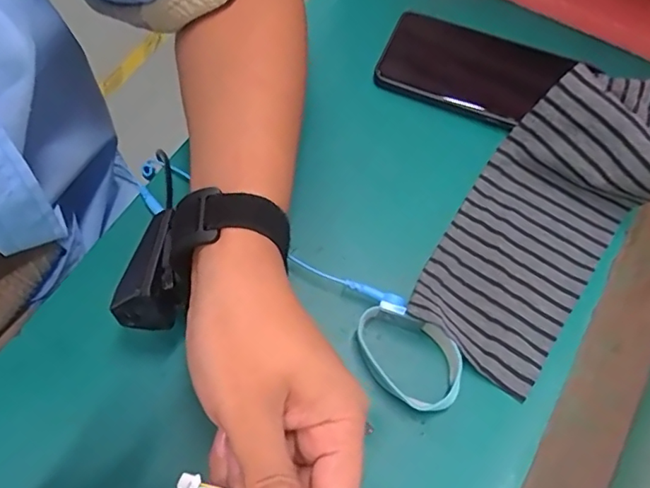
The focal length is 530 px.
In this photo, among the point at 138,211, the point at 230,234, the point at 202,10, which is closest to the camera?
the point at 230,234

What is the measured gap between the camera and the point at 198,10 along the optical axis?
1.063 feet

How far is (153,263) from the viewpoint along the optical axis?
280 millimetres

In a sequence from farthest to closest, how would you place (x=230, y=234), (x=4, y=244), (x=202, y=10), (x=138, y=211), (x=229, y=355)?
(x=138, y=211) → (x=202, y=10) → (x=4, y=244) → (x=230, y=234) → (x=229, y=355)

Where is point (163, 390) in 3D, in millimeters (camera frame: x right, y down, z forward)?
(-99, 90, 318)

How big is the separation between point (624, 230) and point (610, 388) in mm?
112

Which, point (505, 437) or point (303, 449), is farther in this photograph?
point (505, 437)

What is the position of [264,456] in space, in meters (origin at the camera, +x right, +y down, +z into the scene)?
(-0.025, 0.087, 0.213)

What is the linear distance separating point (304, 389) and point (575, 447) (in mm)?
193

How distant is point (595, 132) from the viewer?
0.35 meters

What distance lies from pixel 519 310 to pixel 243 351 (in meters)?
0.21

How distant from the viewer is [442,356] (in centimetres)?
33.3

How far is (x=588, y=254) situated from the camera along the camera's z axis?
37.1 cm

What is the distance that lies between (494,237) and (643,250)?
108 millimetres

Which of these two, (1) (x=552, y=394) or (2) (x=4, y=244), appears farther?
(1) (x=552, y=394)

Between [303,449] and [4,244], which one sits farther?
[4,244]

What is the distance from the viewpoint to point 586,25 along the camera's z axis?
0.45 m

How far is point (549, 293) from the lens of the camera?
357mm

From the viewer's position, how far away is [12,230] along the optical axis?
0.29m

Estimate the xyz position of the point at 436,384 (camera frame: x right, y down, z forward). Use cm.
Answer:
(6.8, 8.6, 32.5)

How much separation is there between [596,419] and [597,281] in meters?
0.09

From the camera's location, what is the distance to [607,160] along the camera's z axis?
35.7cm

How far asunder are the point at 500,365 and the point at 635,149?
6.32 inches
